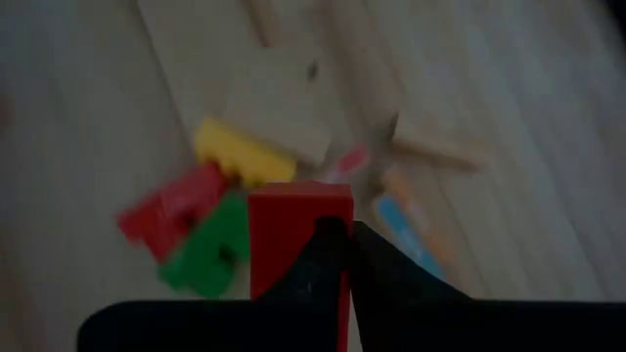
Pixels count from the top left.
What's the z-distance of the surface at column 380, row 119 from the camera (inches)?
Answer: 9.6 inches.
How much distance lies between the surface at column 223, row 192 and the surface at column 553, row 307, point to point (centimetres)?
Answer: 18.4 centimetres.
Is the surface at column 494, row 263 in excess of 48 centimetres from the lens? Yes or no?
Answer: No.
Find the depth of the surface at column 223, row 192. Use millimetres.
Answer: 199 millimetres.
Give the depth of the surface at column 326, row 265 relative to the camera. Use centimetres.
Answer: 7.1 centimetres.
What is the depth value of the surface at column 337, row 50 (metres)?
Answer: 0.246 metres.
